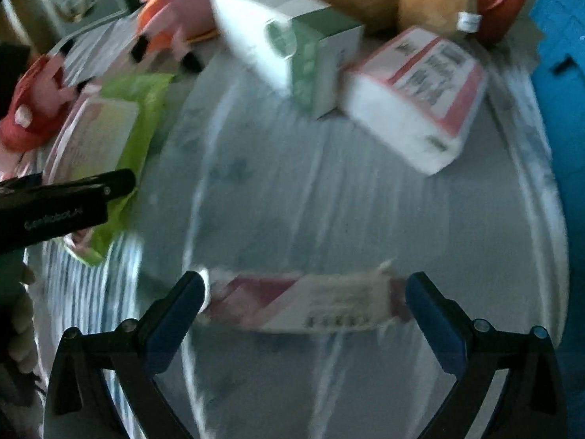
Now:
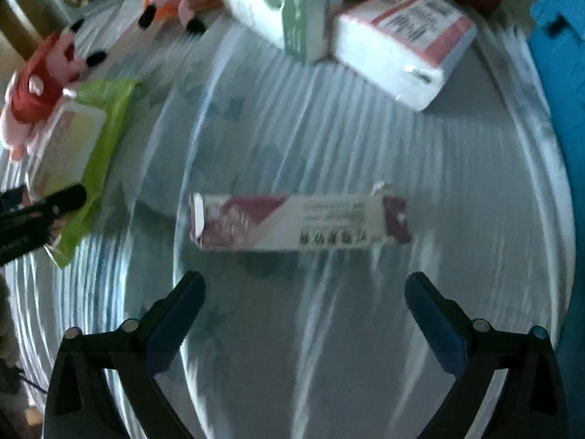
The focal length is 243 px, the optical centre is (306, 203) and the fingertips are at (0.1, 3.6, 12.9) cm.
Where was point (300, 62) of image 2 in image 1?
[306, 116]
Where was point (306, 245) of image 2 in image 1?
[313, 328]
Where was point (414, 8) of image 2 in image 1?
[430, 58]
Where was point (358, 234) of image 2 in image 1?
[364, 316]
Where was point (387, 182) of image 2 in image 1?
[395, 257]
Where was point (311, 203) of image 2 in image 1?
[318, 287]
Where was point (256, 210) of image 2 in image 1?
[263, 292]
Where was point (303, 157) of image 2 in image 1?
[311, 232]
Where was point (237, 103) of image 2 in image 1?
[239, 165]
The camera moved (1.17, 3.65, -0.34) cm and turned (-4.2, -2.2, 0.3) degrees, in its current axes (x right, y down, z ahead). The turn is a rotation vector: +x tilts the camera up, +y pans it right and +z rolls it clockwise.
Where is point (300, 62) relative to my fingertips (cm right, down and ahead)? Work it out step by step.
Match in image 1: (306, 116)
Lens distortion: too large to triangulate
Depth ≈ 17.3 cm
Right of the camera ≈ -0.5 cm
Down from the camera ≈ -11.4 cm
From the fingertips = (right, down, depth) − fingertips = (-0.5, -11.4, 17.3) − (0.1, 3.6, 12.9) = (-0.6, -15.0, 4.4) cm
Between the fingers? no
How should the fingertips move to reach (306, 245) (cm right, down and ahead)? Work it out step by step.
Match in image 1: (313, 328)
Lens distortion: too large to triangulate
Depth ≈ 12.1 cm
Right of the camera = (x − centre x) × depth ÷ focal length = (306 − 306) × 12.1 ÷ 243 = 0.0 cm
Down from the camera = (y − centre y) × depth ÷ focal length = (245 − 203) × 12.1 ÷ 243 = 2.1 cm
From the fingertips = (right, down, depth) − fingertips = (0.0, 2.1, 12.1) − (0.1, 3.6, 12.9) = (-0.1, -1.5, -0.8) cm
Between the fingers? maybe
